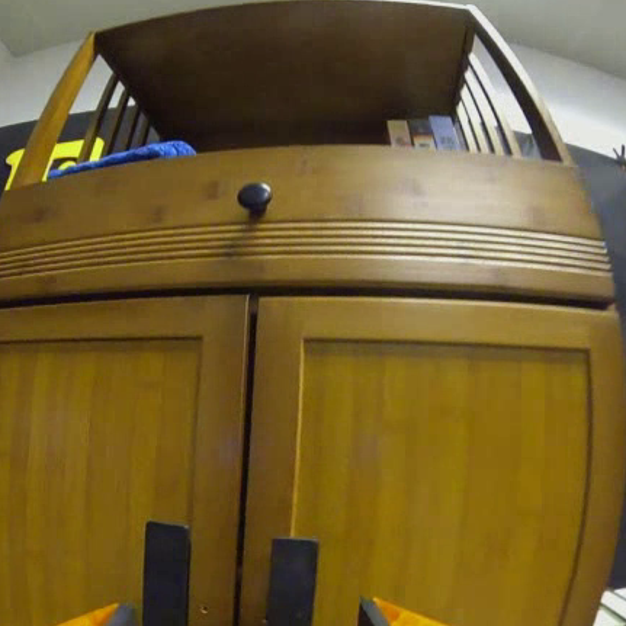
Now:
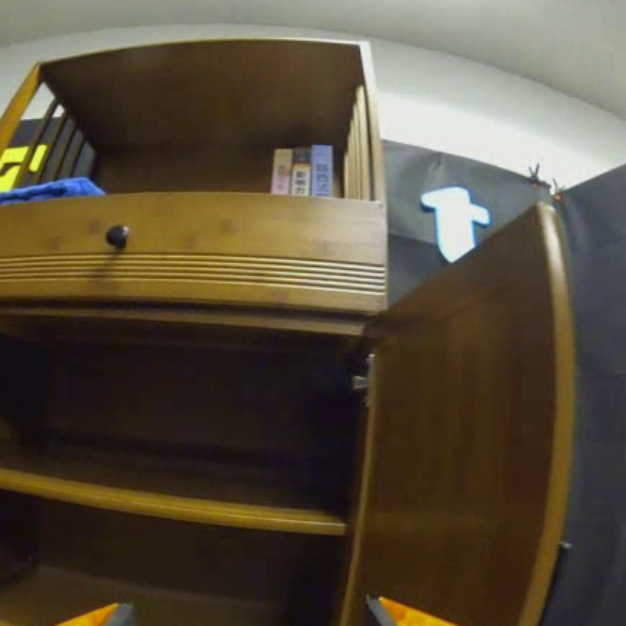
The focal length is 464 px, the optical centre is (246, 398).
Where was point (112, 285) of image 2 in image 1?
[252, 265]
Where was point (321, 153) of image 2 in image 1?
[441, 124]
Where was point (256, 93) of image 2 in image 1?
[352, 61]
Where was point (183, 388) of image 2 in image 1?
hidden
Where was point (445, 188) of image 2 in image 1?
hidden
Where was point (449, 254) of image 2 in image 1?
hidden
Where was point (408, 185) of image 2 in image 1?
hidden
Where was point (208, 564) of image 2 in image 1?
hidden
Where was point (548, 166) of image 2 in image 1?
out of view
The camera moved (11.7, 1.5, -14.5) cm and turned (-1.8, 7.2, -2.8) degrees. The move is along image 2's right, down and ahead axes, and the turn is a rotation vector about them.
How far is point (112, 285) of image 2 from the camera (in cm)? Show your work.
Same point in image 1: (252, 265)
Lens distortion: too large to triangulate
Depth by eye ≈ 47.2 cm
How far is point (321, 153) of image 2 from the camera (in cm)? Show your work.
Same point in image 1: (441, 124)
Lens distortion: too large to triangulate
Depth by eye ≈ 73.0 cm
